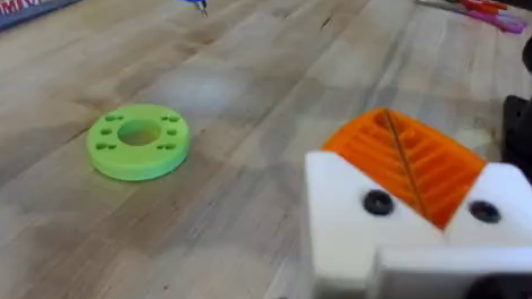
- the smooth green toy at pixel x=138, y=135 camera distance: 39.6 cm
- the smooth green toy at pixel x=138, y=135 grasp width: 8.6 cm
